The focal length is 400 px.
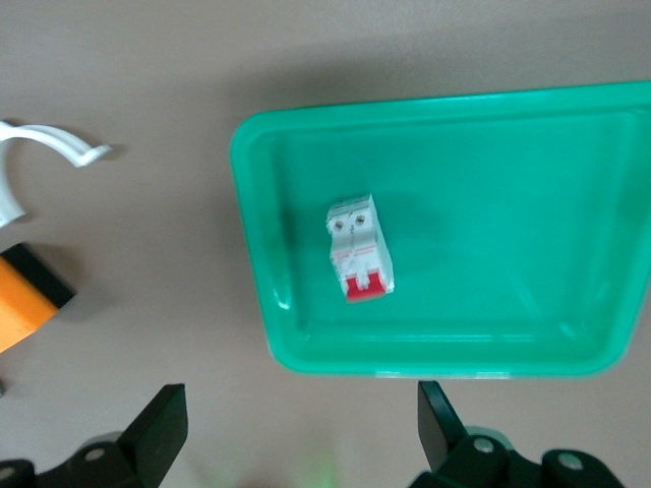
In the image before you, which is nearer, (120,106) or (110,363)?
(120,106)

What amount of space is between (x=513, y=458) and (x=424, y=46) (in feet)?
0.902

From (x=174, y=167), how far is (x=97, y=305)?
0.204 meters

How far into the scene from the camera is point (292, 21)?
0.289 meters

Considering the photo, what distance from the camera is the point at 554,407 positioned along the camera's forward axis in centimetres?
43.8

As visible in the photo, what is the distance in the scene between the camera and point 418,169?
1.082ft

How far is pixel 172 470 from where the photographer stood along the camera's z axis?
22.78 inches

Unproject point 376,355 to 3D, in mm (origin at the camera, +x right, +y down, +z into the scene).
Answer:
(50, 113, 405)

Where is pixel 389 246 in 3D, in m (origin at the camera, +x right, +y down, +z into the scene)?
(0.057, 0.001, 0.366)

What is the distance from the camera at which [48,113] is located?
34.2 cm

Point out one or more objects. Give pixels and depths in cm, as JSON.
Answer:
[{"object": "breaker", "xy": [358, 249], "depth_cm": 29.7}, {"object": "green tray", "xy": [249, 204], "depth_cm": 33.1}]

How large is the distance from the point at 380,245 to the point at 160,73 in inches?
8.91

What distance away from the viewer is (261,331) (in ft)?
1.418

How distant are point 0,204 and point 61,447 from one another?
16.04 inches

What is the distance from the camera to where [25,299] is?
38.1 centimetres

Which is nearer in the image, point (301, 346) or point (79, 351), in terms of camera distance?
point (301, 346)

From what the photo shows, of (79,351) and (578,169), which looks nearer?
(578,169)

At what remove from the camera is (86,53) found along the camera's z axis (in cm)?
31.5
